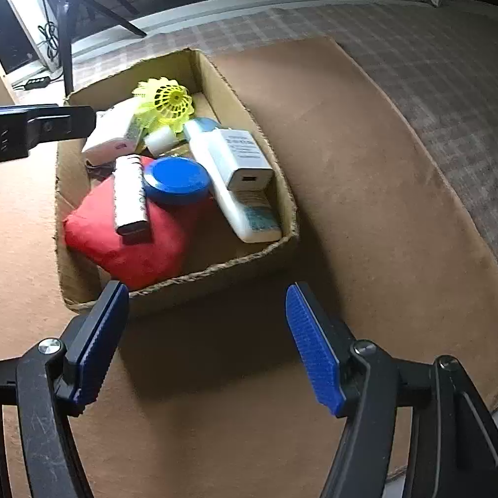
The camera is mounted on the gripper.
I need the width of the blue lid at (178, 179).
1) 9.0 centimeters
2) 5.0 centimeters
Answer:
2)
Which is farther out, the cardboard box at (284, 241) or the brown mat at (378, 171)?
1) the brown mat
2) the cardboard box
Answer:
1)
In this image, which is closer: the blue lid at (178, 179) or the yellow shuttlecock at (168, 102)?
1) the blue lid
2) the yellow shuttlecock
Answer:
1)
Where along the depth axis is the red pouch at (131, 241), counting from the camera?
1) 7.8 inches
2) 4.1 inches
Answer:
1)
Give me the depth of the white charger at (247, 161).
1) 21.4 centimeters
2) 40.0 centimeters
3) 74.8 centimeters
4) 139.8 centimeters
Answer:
1)
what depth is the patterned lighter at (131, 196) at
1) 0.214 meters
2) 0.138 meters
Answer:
1)
